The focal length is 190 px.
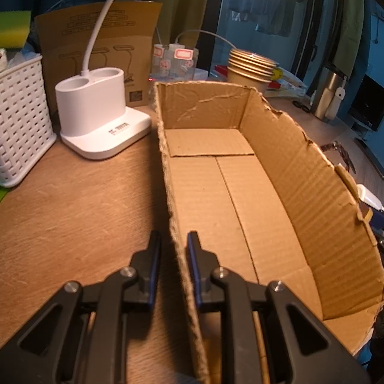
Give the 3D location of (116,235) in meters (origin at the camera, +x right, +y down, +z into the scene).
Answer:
(-0.056, 0.033, 0.127)

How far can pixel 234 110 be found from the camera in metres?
0.217

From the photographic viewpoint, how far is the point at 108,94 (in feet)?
0.570

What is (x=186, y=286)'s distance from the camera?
7.2 cm

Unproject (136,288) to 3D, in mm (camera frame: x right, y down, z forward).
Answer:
(-23, 42, 70)

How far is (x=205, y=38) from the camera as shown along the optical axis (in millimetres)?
418

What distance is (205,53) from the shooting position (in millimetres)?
462

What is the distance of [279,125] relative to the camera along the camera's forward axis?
165mm

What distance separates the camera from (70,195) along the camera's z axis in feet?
0.457

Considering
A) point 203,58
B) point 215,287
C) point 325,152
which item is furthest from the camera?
point 203,58

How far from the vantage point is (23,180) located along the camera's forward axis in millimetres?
135

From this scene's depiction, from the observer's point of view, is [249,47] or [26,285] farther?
[249,47]

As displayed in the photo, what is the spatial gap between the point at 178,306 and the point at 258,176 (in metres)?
0.147

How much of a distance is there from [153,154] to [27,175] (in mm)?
146

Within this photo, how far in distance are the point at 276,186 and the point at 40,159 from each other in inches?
10.33

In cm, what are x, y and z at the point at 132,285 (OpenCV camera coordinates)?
(-2.5, 4.1, 7.1)

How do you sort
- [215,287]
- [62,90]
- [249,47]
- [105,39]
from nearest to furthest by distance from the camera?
1. [215,287]
2. [62,90]
3. [105,39]
4. [249,47]

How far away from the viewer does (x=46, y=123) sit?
6.00 inches

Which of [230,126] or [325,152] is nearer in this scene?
[230,126]

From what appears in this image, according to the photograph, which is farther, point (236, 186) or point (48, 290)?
point (236, 186)

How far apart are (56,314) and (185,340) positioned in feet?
0.265

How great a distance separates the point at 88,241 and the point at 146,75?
239 millimetres

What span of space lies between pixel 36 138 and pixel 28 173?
0.040 metres
